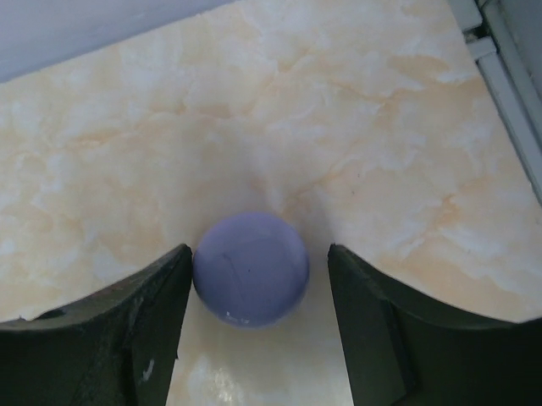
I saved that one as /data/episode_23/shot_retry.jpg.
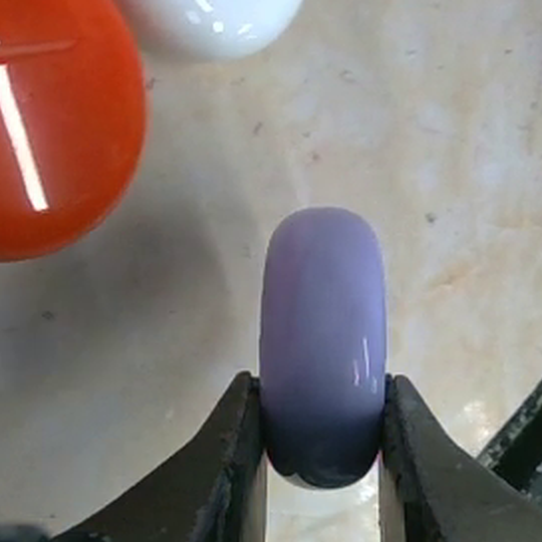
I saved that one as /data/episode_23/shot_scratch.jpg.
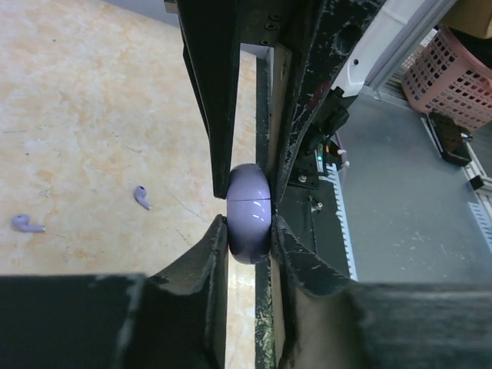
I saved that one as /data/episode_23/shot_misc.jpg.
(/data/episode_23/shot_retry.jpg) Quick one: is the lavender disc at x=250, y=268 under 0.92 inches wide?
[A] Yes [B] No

B

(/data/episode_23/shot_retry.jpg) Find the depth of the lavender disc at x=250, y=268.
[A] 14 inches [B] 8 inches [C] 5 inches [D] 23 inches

C

